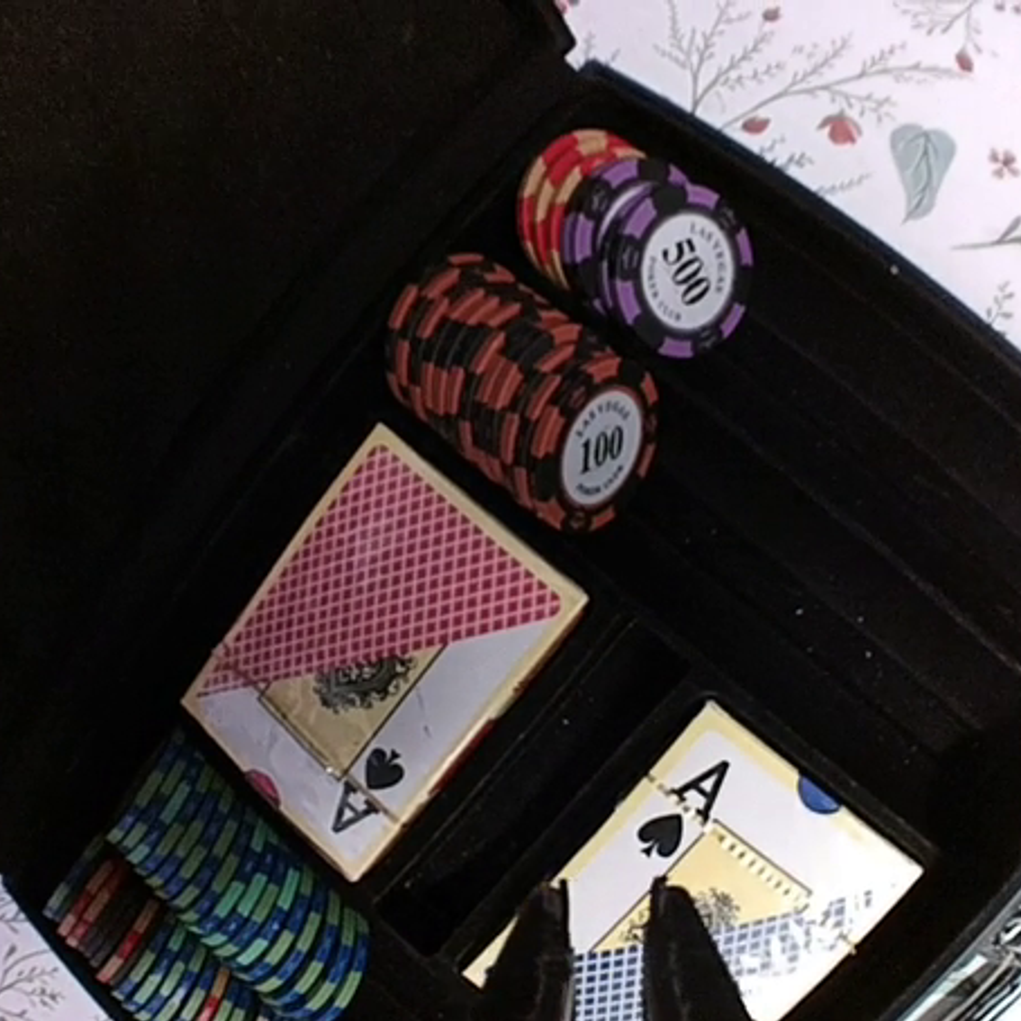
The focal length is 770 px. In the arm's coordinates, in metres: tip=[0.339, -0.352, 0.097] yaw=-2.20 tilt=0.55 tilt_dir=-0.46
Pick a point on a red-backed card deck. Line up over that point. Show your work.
Red-backed card deck: pixel (401, 619)
Spot straight below the gripper: (641, 796)
Offset right in the image ≈ -0.053 m
Offset up in the image ≈ 0.038 m
Image right, in the arm's axes = (cos(yaw), sin(yaw)) = (cos(-2.20), sin(-2.20)) = (-0.589, -0.808)
Image up, in the arm's axes = (-sin(yaw), cos(yaw)) = (0.808, -0.589)
Move = offset right * image right + offset up * image up = -0.053 * (-0.589, -0.808) + 0.038 * (0.808, -0.589) = (0.062, 0.020) m
Goal = tip + move = (0.339, -0.352) + (0.062, 0.020) = (0.401, -0.332) m
Distance to move = sqrt(0.062^2 + 0.020^2) = 0.065 m
Lined up already (within 0.02 m)? 0.065 >= 0.02, so no
